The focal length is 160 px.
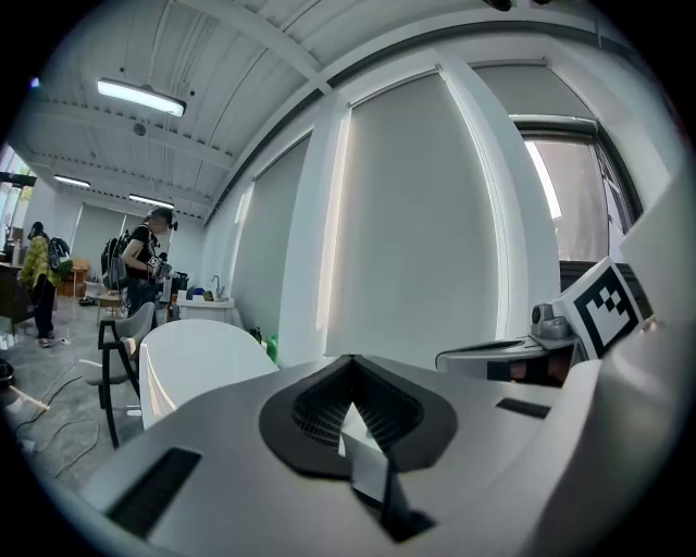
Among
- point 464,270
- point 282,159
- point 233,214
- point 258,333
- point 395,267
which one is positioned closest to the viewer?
point 464,270

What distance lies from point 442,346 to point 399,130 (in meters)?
1.143

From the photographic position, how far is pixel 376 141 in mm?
839

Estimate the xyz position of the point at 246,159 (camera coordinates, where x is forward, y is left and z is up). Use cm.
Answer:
(182.9, 146.5, 166.5)

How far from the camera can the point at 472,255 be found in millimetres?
515

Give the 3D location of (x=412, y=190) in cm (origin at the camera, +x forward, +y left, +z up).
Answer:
(68.0, -29.3, 39.1)

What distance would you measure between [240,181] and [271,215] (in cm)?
147.9

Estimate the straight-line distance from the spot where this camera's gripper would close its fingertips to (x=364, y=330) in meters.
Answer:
0.655

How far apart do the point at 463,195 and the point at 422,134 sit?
0.454 metres

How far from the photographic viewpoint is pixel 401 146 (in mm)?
738

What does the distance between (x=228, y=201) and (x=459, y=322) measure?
11.575 ft

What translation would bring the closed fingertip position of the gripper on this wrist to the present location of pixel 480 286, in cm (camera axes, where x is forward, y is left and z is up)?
(37.8, -45.2, 1.5)

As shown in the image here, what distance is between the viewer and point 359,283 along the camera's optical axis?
785 millimetres

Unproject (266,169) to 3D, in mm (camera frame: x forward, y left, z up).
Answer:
(1909, 1138, 1483)

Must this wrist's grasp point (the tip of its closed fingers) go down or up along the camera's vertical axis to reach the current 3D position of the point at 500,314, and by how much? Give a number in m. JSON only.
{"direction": "down", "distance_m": 0.079}

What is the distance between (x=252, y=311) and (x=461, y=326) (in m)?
1.647

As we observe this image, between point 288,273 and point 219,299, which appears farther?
point 219,299

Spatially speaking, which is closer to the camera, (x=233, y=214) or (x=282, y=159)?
(x=282, y=159)

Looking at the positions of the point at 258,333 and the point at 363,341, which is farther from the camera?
the point at 258,333

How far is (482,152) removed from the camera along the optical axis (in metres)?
0.491

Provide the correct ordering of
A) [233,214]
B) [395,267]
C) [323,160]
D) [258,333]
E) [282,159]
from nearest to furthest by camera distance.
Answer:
[395,267], [323,160], [258,333], [282,159], [233,214]

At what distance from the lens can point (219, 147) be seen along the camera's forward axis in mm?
1671

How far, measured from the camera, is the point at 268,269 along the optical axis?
4.564ft

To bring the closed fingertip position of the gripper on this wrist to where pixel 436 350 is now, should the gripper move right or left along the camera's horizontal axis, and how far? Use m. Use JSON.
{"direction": "right", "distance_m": 0.319}

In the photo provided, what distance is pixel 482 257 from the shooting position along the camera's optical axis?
494 millimetres

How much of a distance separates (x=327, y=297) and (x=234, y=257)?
1820 millimetres

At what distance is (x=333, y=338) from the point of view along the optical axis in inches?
32.72
